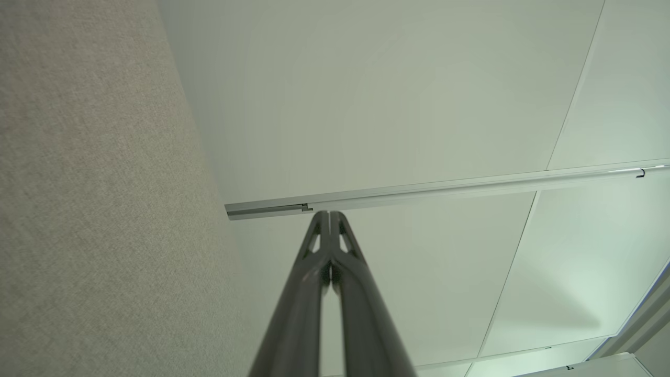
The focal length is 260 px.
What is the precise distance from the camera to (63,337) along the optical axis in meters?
0.131

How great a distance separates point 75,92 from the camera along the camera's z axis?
14.8 cm

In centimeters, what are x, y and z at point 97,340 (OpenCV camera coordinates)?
(-14.5, 9.7, 15.0)

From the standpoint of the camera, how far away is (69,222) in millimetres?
139

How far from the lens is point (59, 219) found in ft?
0.437

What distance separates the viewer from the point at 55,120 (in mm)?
134

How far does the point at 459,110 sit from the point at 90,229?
21.40 inches

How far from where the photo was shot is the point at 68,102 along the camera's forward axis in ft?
0.467

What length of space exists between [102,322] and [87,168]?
0.097 meters

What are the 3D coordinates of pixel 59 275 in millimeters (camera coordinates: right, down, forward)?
(-149, 51, 133)

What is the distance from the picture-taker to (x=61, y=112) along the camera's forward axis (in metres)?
0.138

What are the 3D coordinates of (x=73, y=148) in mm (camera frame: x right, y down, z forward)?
(-151, -20, 144)

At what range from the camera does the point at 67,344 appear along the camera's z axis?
0.132 m

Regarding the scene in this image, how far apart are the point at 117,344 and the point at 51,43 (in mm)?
190

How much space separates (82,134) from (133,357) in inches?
6.18

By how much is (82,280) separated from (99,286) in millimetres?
13

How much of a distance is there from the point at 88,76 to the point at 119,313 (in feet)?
0.521

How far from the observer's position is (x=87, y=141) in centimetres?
15.3
